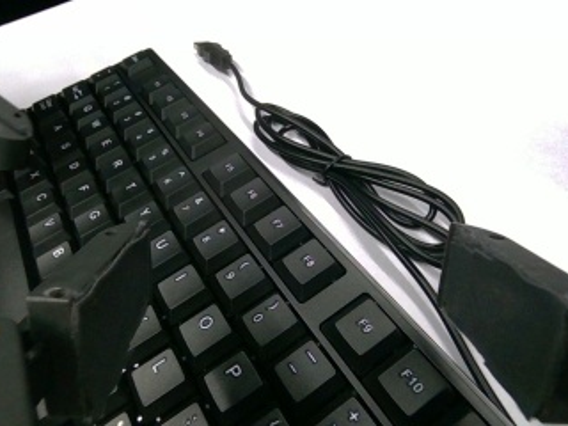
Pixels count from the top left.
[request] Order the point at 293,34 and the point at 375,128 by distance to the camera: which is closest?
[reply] the point at 375,128
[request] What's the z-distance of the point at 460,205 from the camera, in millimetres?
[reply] ~168 millimetres
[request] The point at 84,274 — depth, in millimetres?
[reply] ~65 millimetres
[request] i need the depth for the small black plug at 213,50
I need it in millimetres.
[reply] ~252 millimetres
